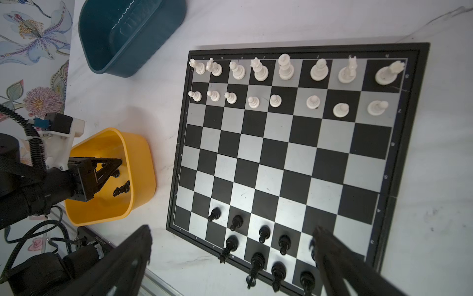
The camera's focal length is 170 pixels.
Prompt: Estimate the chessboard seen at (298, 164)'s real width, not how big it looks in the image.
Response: 31.5 cm

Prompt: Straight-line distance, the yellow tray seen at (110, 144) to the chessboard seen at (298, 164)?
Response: 41.7 cm

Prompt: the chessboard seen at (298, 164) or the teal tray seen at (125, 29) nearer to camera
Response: the chessboard

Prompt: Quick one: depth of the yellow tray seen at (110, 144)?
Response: 39.8 cm

